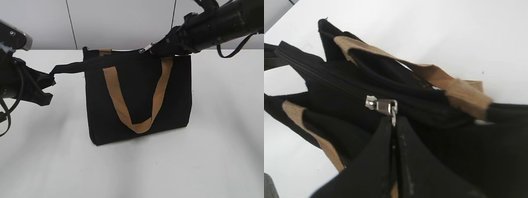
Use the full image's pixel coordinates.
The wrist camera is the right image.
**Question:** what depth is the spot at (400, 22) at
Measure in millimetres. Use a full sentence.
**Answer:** The camera sees the spot at (400, 22) at a depth of 394 millimetres.

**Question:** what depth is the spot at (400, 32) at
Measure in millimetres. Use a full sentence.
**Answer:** Measured from the camera, the spot at (400, 32) is 382 millimetres away.

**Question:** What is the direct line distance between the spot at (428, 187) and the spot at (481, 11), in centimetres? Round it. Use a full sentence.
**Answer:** The direct distance between the spot at (428, 187) and the spot at (481, 11) works out to 33 centimetres.

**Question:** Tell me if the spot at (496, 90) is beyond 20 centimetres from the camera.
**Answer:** Yes.

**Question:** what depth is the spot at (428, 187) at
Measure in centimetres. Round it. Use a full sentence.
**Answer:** The spot at (428, 187) has a depth from the camera of 6 centimetres.

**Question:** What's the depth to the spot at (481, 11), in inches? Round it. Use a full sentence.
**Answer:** The camera is separated from the spot at (481, 11) by 13 inches.

